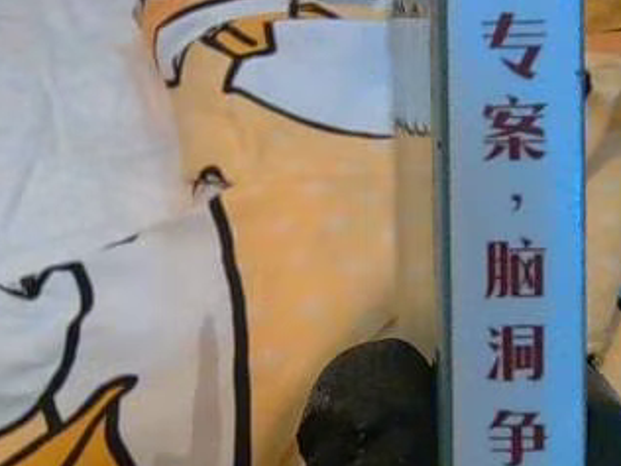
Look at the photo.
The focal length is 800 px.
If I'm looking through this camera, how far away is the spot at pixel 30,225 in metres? ~0.488 m
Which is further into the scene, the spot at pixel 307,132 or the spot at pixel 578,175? the spot at pixel 307,132
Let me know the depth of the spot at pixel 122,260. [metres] ~0.373 m
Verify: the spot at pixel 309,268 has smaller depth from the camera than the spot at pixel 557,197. nope
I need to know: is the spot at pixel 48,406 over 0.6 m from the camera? nope
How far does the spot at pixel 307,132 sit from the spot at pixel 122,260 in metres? ~0.131 m
